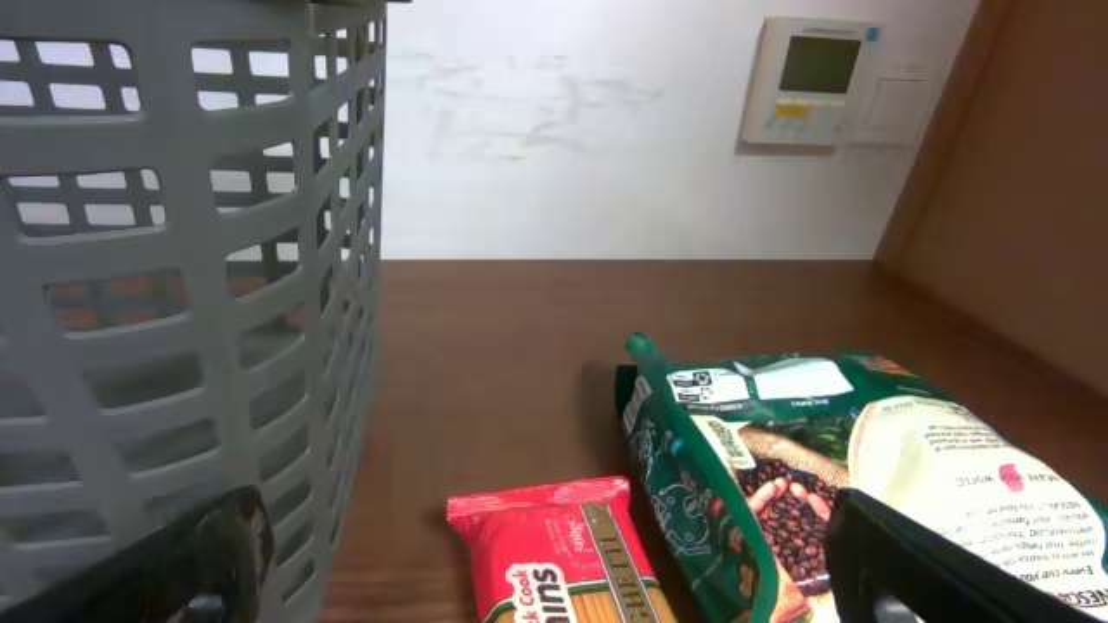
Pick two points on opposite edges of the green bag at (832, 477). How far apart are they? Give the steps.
Physical size ≈ 20.2 cm
Edge pixels: (641, 477), (1060, 477)
Size in the image = 1060 - 641 = 419 px
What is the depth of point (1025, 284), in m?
0.551
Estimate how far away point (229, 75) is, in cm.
31.6
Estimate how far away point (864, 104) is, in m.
0.611
